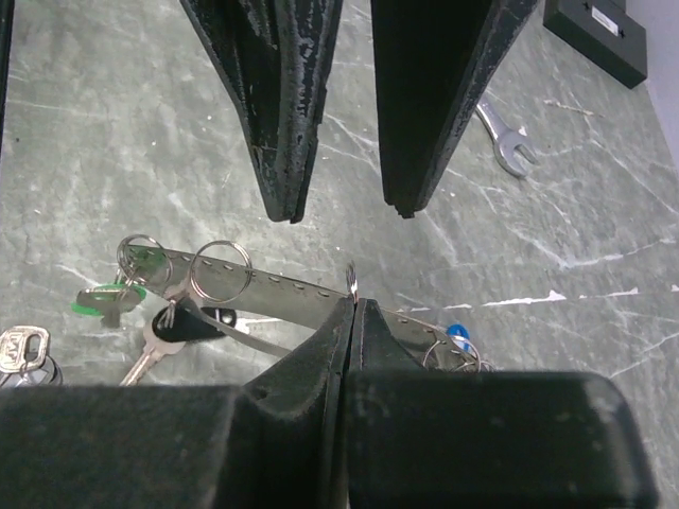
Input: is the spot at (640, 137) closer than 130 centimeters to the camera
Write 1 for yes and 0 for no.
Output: 1
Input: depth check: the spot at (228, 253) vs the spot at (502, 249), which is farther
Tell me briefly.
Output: The spot at (502, 249) is deeper.
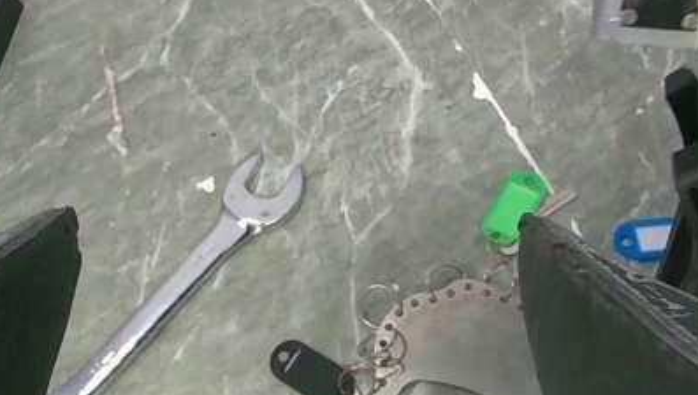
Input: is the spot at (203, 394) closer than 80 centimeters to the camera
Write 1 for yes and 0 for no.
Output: 1
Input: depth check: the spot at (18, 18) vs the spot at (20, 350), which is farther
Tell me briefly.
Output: The spot at (18, 18) is deeper.
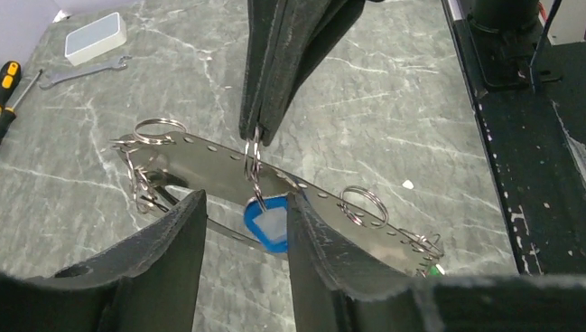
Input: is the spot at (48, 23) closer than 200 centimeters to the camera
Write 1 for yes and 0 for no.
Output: 1
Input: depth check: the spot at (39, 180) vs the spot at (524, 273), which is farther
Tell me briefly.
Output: The spot at (39, 180) is deeper.
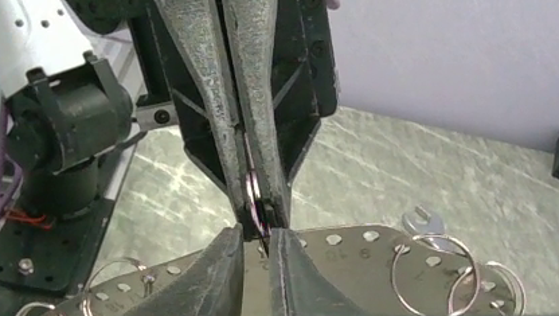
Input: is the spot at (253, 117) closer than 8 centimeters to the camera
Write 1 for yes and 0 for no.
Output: 0
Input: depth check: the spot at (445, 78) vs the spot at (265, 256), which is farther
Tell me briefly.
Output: The spot at (445, 78) is deeper.
